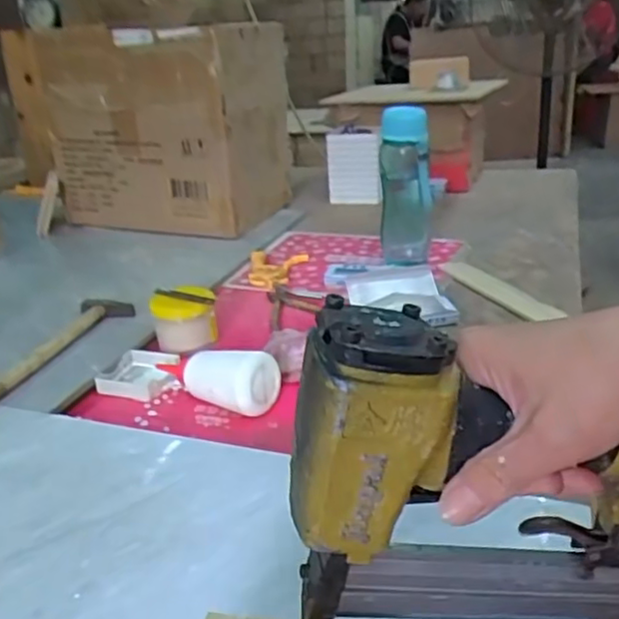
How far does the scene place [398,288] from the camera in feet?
2.93

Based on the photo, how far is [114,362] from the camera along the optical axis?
77.9 centimetres

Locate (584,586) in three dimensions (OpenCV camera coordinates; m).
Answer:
(0.143, 0.144, 0.341)

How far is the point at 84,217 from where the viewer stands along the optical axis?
128.4cm

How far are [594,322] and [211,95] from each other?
916mm

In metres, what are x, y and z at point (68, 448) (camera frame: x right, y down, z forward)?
(-0.223, 0.129, 0.608)

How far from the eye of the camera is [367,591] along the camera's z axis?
31.9cm

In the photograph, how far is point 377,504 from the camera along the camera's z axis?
27.7 centimetres

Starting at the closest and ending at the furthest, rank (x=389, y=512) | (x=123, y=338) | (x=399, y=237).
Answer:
(x=389, y=512) → (x=123, y=338) → (x=399, y=237)

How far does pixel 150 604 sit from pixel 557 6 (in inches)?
91.18

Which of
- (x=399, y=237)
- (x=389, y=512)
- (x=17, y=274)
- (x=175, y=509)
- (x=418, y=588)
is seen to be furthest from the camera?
(x=399, y=237)

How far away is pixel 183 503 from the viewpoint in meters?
0.53

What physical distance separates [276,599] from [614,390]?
0.895 feet

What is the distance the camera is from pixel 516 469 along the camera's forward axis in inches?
10.86

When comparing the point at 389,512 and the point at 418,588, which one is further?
the point at 418,588

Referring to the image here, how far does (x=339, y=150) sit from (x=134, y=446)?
0.92 meters

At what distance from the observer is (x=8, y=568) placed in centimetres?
46.9

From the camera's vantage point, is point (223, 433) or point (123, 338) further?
point (123, 338)

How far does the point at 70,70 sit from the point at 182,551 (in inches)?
38.44

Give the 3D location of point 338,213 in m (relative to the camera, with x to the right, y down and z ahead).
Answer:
(0.063, -0.207, 1.411)

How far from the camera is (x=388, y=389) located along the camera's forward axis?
25.9cm

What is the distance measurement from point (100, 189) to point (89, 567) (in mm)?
905

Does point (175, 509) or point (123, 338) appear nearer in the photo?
point (175, 509)
